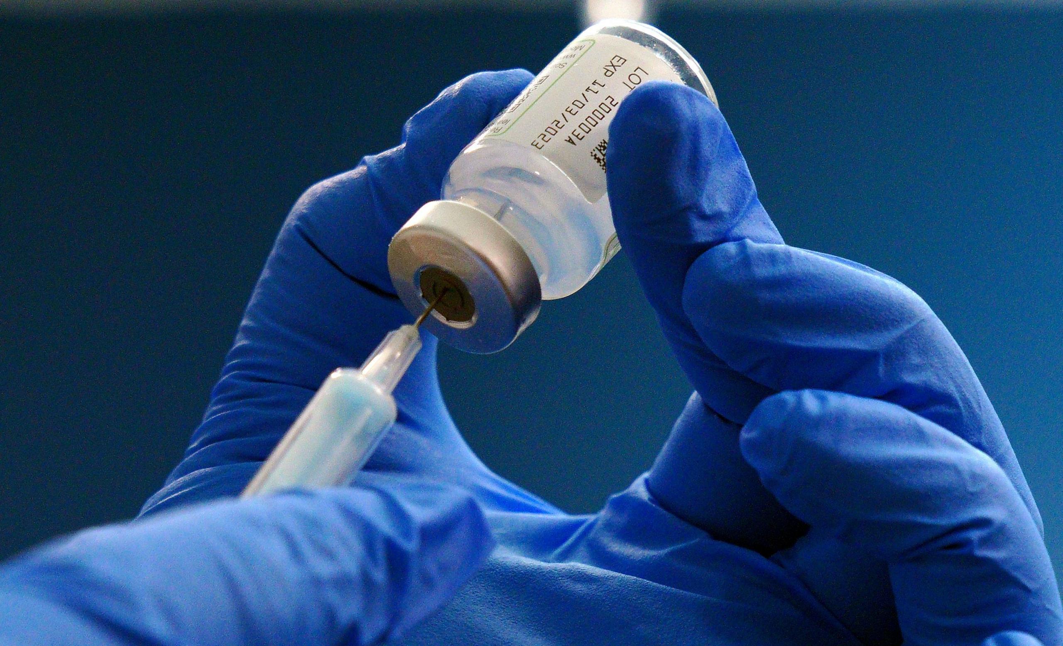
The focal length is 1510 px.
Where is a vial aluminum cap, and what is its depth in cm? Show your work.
Location: (465, 277)
Endpoints: (409, 219), (520, 332)
Size in the image = sqrt((520 - 409)^2 + (332 - 219)^2) = 158 px
Physical size ≈ 2.0 cm
Distance from the camera = focal length * physical size / size in the image = 1510 * 2.0 / 158 = 19.1 cm
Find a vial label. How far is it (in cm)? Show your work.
Location: (579, 104)
Endpoints: (537, 149), (639, 45)
Size in the image = sqrt((639 - 537)^2 + (149 - 45)^2) = 146 px
Physical size ≈ 2.0 cm
Distance from the camera = focal length * physical size / size in the image = 1510 * 2.0 / 146 = 20.7 cm
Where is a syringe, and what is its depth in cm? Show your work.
Location: (342, 419)
Endpoints: (249, 496), (442, 294)
Size in the image = sqrt((442 - 249)^2 + (496 - 294)^2) = 279 px
Physical size ≈ 3.2 cm
Distance from the camera = focal length * physical size / size in the image = 1510 * 3.2 / 279 = 17.3 cm
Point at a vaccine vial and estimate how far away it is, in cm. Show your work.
Location: (532, 192)
Endpoints: (433, 333), (650, 27)
Size in the image = sqrt((650 - 433)^2 + (333 - 27)^2) = 375 px
Physical size ≈ 5.0 cm
Distance from the camera = focal length * physical size / size in the image = 1510 * 5.0 / 375 = 20.1 cm
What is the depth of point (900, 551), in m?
0.188
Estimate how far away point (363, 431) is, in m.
0.173
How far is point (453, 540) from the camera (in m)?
0.171
